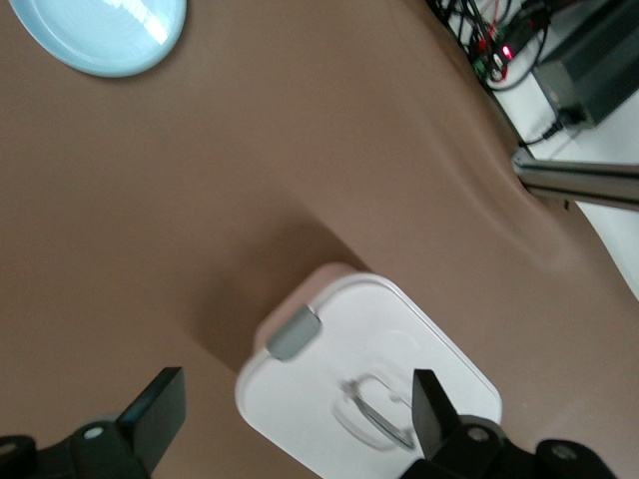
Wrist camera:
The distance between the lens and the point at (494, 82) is 55.8 centimeters.
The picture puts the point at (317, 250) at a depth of 57.4 centimeters.
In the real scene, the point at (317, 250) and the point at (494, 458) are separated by 48.2 centimeters, point to point.
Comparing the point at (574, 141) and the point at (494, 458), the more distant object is the point at (574, 141).
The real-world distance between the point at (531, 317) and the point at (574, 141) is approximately 30.4 centimeters.
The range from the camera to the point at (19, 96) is 45.4 centimeters.
